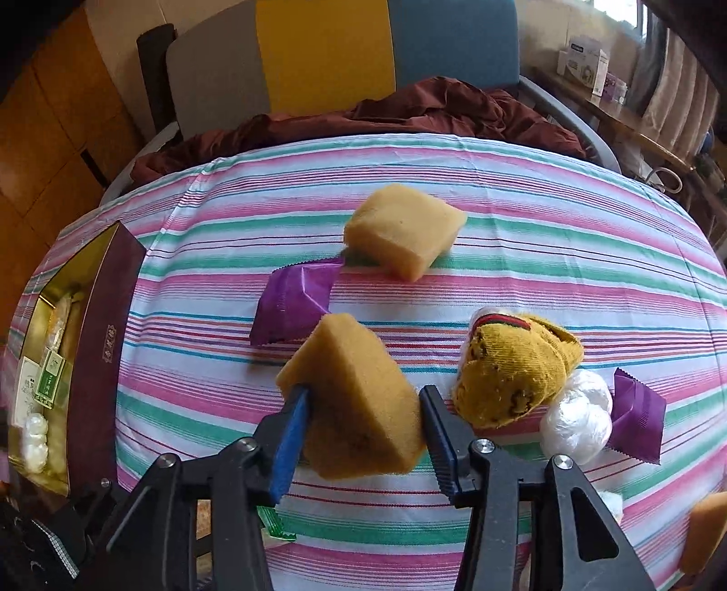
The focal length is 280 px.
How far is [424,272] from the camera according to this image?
7.21 inches

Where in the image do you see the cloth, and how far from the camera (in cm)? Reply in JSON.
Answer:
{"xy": [500, 182], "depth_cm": 23.5}

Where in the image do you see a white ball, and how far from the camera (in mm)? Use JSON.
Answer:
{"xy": [577, 416], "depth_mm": 102}

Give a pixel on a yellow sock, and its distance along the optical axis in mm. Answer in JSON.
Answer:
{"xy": [514, 368], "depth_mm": 106}

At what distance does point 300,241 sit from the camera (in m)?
0.217

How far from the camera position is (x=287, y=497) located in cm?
13.0

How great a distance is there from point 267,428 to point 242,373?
9.4 centimetres

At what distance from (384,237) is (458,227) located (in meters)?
0.050

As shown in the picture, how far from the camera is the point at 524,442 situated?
13.1 centimetres

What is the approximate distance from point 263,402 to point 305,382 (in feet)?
0.197

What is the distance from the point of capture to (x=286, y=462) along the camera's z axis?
0.077m

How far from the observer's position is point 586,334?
156 millimetres

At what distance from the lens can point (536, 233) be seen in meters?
0.201

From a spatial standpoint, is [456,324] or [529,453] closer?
[529,453]

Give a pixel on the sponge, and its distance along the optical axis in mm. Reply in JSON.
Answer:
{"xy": [359, 400], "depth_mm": 103}

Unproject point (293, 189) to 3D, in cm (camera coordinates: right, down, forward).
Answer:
(-6.8, -12.9, 25.3)

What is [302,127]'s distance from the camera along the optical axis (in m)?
0.308

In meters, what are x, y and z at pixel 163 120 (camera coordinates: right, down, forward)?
(-0.767, -0.766, 0.663)

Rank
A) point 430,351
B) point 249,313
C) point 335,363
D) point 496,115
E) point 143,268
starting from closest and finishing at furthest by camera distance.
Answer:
point 335,363 → point 430,351 → point 249,313 → point 143,268 → point 496,115

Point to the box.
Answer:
[98,346]

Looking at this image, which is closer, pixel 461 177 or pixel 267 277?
pixel 267 277

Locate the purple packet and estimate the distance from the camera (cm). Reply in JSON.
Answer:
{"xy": [296, 305], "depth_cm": 15.3}

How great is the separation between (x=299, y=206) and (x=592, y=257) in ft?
0.909
